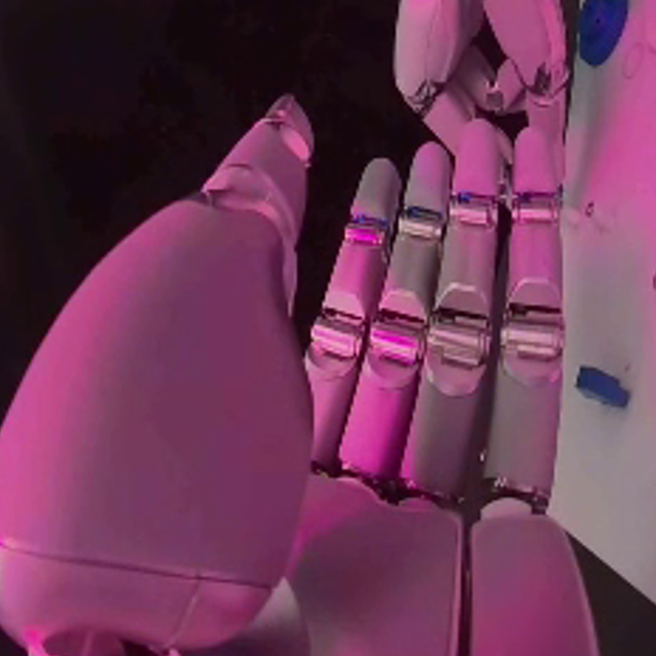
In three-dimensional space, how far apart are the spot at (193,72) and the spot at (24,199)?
Around 16.1 inches

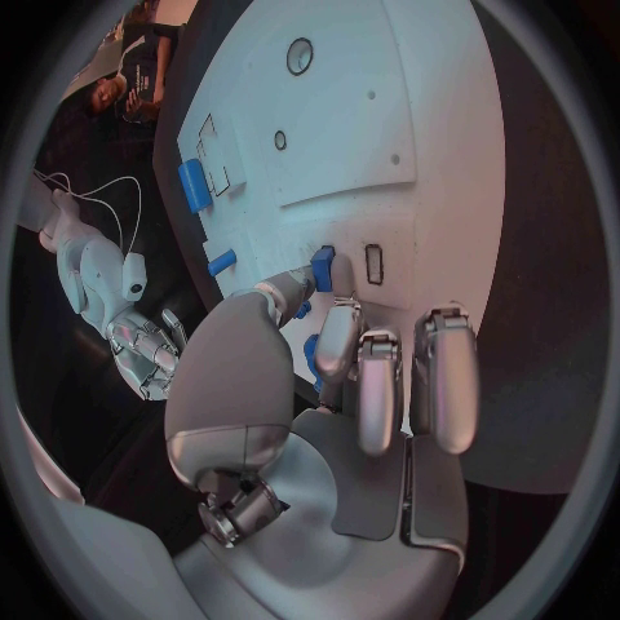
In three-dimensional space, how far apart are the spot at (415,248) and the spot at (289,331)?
Around 7.8 inches

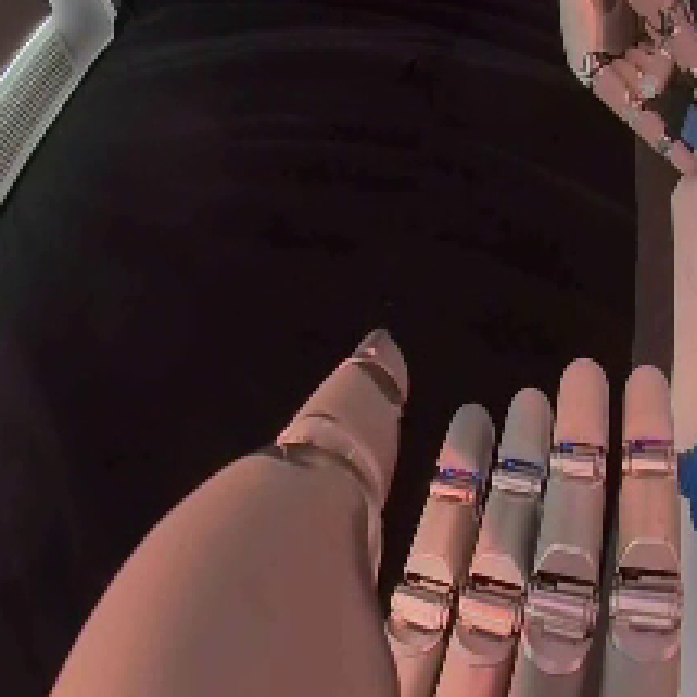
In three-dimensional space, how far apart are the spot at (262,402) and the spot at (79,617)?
Around 16.1 inches

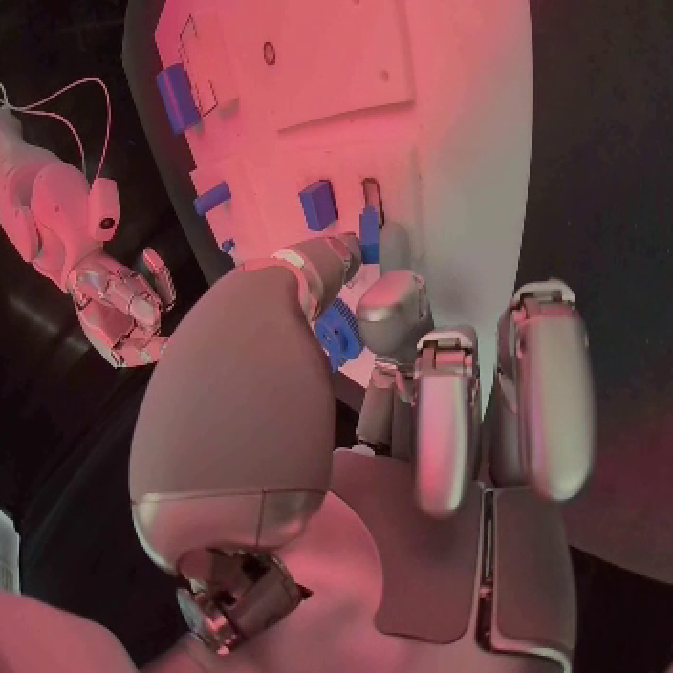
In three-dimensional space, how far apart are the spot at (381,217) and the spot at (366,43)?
Around 3.2 inches

